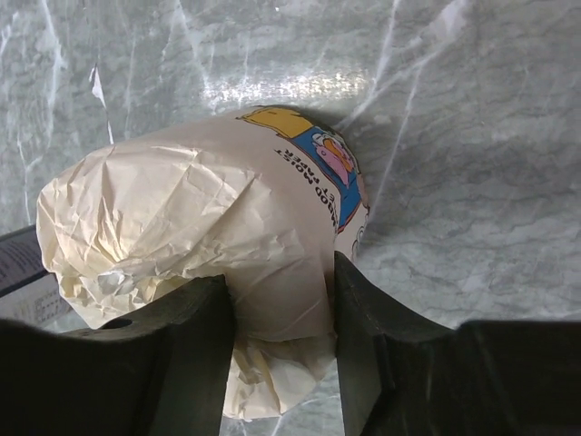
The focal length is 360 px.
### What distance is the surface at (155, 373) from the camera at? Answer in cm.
about 5.9 centimetres

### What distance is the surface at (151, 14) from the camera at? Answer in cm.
about 22.1 centimetres

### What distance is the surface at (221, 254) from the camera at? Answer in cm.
about 10.7 centimetres

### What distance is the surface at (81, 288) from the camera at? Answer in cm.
about 12.4 centimetres

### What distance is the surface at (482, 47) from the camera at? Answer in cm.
about 16.6 centimetres

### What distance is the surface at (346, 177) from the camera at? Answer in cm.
about 16.3 centimetres

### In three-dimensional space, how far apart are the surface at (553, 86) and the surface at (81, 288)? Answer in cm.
about 21.4 centimetres

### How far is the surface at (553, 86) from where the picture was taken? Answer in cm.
about 16.1 centimetres

